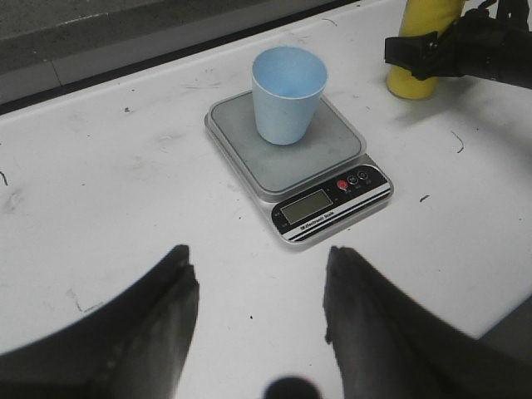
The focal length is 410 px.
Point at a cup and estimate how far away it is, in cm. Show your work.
Position in the image: (288, 82)
Edge pixels: (289, 46), (289, 144)
Apparent size = 144 - 46 = 98 px
Actual size: about 9.9 cm
Distance = focal length * actual size / apparent size = 410 * 9.9 / 98 = 41.4 cm
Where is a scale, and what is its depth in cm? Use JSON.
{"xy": [314, 186], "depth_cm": 43.6}
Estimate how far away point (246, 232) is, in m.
0.424
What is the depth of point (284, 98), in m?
0.371
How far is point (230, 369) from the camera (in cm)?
34.8
